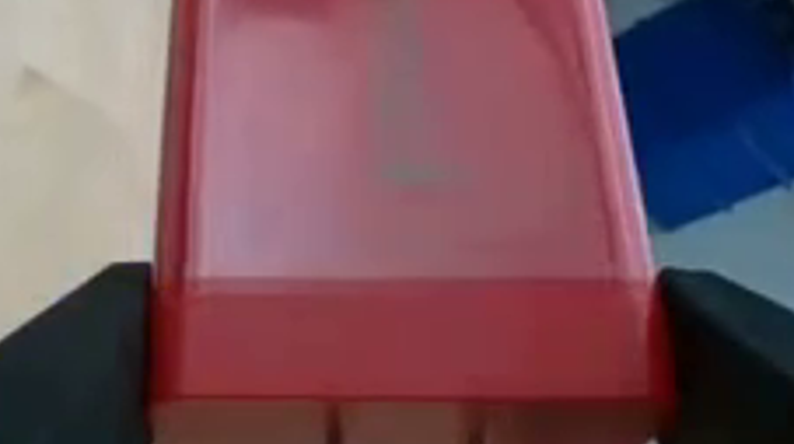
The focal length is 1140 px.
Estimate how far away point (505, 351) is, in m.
0.094
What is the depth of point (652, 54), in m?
3.381
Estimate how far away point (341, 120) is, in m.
0.106
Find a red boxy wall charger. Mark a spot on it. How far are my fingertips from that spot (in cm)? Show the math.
Where the fingertips would meet: at (400, 309), depth ≈ 10.9 cm
Red boxy wall charger: at (397, 180), depth ≈ 10.2 cm
Forward = object depth - fingertip depth = 10.2 - 10.9 = -0.7 cm
Right of the fingertips ≈ -0.1 cm
Down from the fingertips ≈ -1.3 cm
Straight-line distance = √(forward² + right² + down²) = √((-0.7)² + (-0.1)² + (-1.3)²) = 1.5 cm
